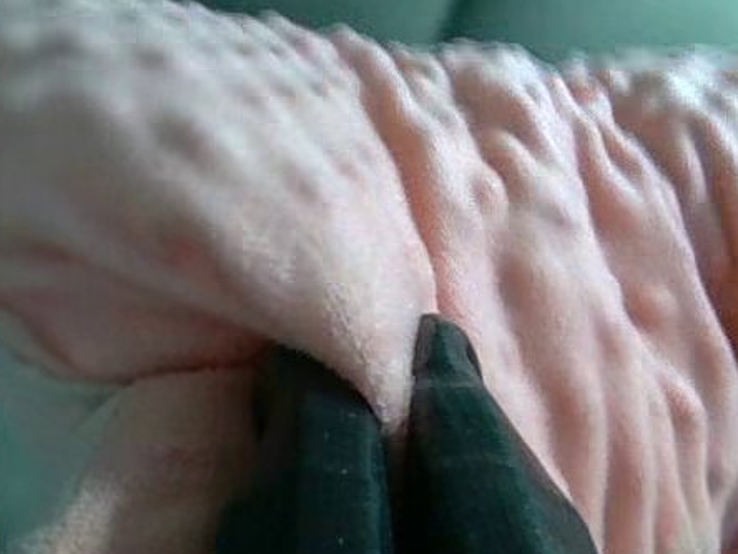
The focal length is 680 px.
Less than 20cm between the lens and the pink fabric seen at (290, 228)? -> Yes.
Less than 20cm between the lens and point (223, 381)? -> Yes.
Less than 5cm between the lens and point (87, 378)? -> No.
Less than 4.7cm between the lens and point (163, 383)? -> No.
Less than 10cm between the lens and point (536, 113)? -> No.
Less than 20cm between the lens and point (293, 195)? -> Yes.
